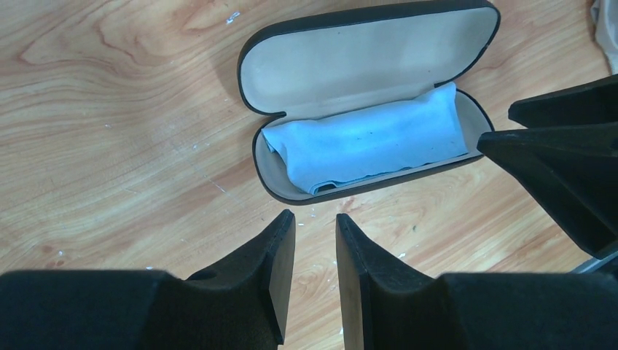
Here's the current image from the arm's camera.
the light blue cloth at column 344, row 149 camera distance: 201 millimeters
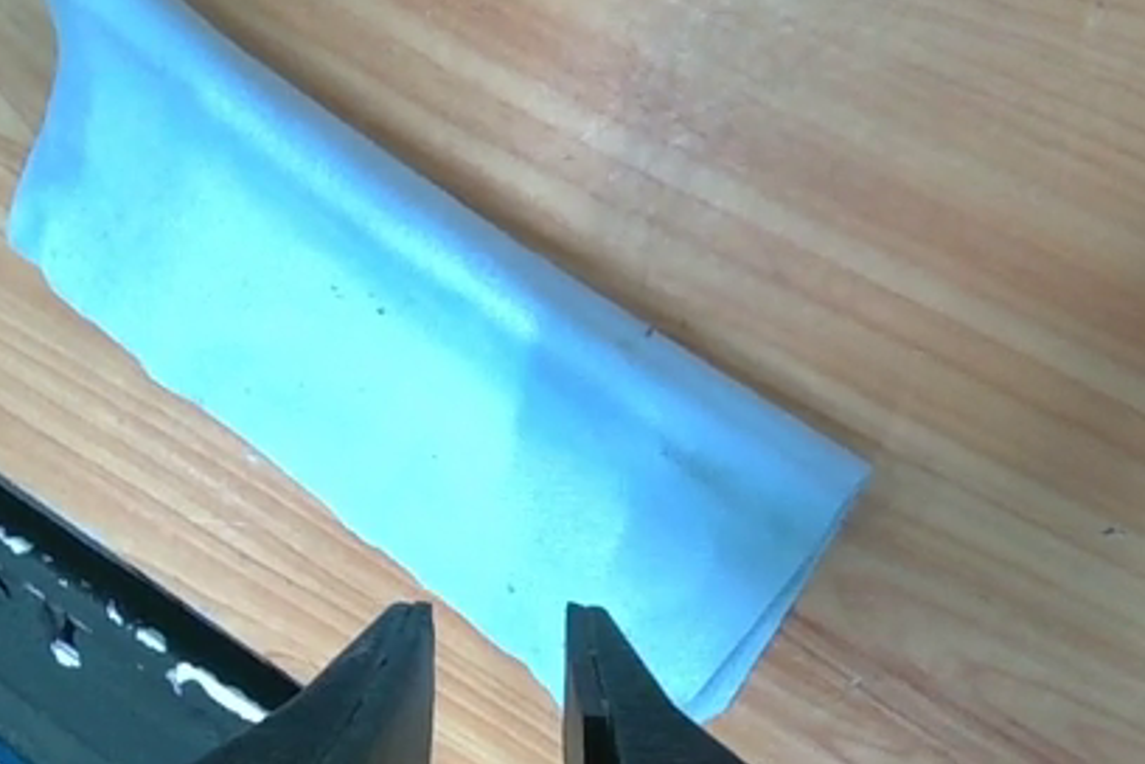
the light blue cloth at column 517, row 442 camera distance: 178 millimeters
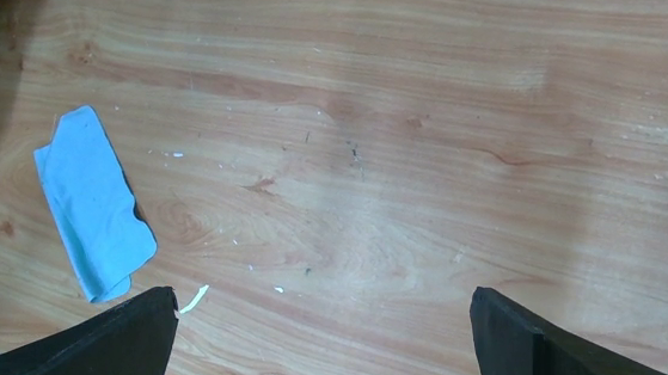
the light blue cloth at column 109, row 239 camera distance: 404 millimeters
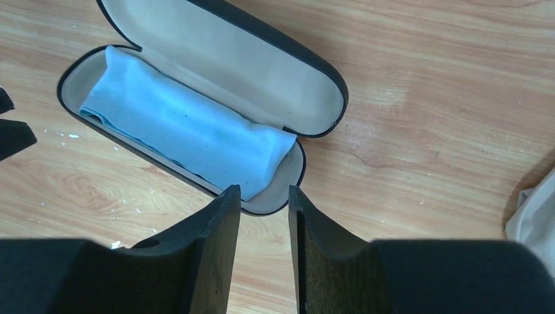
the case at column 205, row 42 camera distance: 173 millimeters
